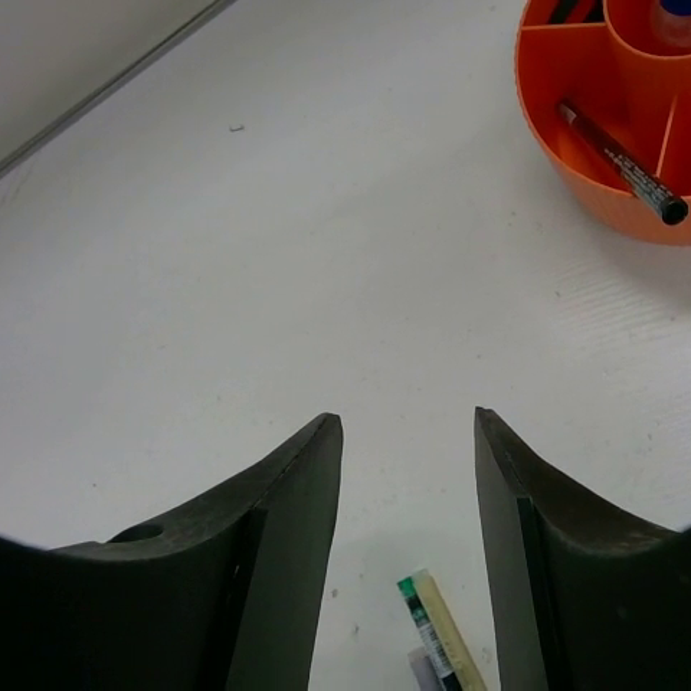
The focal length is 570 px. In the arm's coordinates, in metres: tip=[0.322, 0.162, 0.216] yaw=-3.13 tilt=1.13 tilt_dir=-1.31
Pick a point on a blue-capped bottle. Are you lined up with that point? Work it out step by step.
Blue-capped bottle: pixel (688, 25)
Going straight down, the gripper lands at: (579, 442)
Gap right in the image ≈ 0.078 m
Gap up in the image ≈ 0.144 m
Image right, in the arm's axes = (cos(yaw), sin(yaw)) = (cos(-3.13), sin(-3.13)) = (-1.000, -0.012)
Image up, in the arm's axes = (-sin(yaw), cos(yaw)) = (0.012, -1.000)
Move = gap right · image right + gap up · image up = 0.078 · (-1.000, -0.012) + 0.144 · (0.012, -1.000) = (-0.076, -0.145) m
Goal = tip + move = (0.322, 0.162) + (-0.076, -0.145) = (0.246, 0.017) m
Distance to move = √((-0.076)² + (-0.145)²) = 0.164 m
Lined up (within 0.02 m)? 0.164 ≥ 0.02, so no
